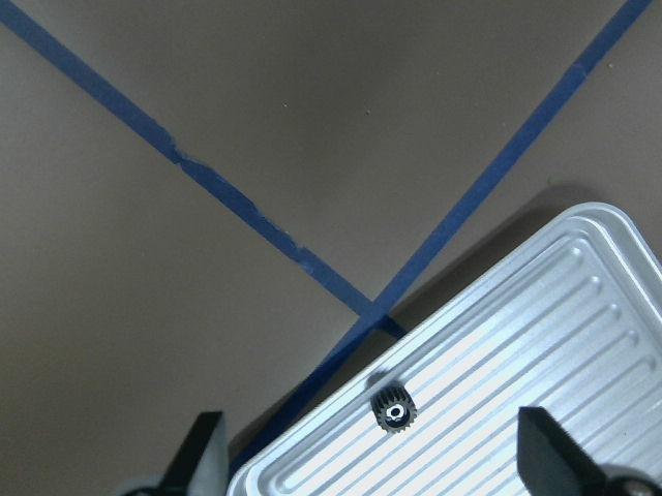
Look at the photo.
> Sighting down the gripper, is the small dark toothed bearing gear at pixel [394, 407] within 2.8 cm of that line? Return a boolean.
False
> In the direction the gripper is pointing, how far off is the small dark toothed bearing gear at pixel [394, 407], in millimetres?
87 mm.
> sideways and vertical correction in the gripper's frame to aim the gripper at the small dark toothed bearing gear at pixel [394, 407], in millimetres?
Right: 20 mm, down: 35 mm.
